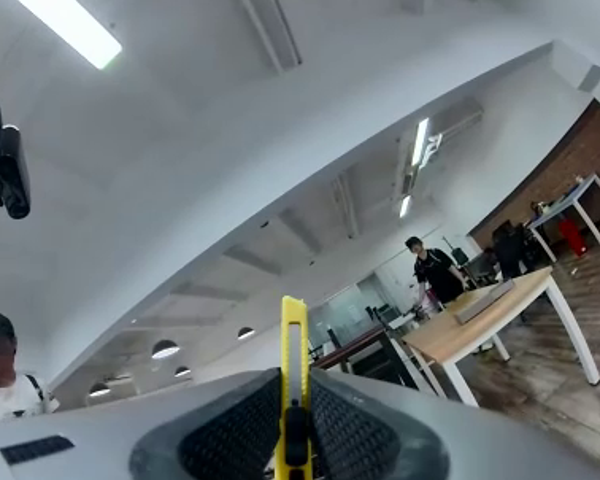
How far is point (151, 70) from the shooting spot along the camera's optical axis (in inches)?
62.49

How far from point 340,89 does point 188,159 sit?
143.5 cm

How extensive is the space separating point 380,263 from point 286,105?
4.023 meters

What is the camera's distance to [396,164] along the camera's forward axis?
429.4 centimetres

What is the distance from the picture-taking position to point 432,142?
10.798 ft

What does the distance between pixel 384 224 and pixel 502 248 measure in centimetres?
341.1

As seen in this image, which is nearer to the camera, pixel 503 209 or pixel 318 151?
pixel 318 151

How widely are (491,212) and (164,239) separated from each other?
5.413 m

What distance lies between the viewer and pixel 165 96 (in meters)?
1.818

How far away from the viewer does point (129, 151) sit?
199.9 cm

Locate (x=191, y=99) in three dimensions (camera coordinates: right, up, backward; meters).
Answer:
(-0.996, 1.308, -1.949)

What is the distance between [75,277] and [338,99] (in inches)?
125.65

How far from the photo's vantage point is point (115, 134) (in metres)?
1.809

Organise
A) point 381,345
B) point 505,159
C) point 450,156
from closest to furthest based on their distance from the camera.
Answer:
point 381,345, point 505,159, point 450,156

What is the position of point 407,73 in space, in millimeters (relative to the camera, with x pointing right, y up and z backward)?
(862, 1345, -1650)

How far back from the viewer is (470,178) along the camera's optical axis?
4175mm

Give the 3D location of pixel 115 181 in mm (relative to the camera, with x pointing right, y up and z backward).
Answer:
(-1929, 626, -2127)

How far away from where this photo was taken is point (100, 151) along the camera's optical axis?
1842 millimetres

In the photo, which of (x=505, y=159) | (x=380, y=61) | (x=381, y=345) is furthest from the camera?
(x=505, y=159)

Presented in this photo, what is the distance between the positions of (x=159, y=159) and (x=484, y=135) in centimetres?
466.6

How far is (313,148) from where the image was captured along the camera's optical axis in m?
1.674

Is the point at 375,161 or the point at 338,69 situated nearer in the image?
the point at 338,69

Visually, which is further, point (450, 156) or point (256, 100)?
point (450, 156)
